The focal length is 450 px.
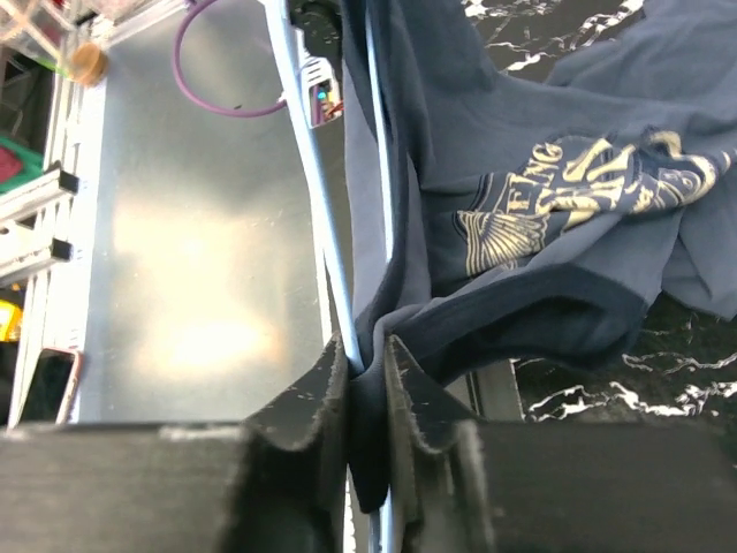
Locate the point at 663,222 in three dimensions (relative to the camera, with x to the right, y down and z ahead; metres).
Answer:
(0.201, -0.040, 0.309)

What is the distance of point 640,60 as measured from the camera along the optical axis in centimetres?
34.6

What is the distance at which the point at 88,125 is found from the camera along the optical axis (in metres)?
0.680

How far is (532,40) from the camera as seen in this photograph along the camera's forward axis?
434 mm

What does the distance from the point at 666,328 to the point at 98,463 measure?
1.255ft

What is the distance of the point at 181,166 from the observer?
57.5 centimetres

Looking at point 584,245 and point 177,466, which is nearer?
point 177,466

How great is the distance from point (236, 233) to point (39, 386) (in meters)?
0.315

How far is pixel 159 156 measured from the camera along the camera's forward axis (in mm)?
597

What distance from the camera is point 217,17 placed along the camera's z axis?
0.626 meters

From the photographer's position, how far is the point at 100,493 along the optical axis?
0.102 ft

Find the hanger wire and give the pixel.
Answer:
(312,173)

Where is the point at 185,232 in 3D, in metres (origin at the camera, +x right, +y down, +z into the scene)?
(-0.225, -0.059, 0.541)

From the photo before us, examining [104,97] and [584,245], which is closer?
[584,245]

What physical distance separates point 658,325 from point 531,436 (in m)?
0.362

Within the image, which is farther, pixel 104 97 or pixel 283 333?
pixel 104 97

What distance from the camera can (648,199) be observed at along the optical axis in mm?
294

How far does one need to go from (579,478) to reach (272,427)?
2.06 inches
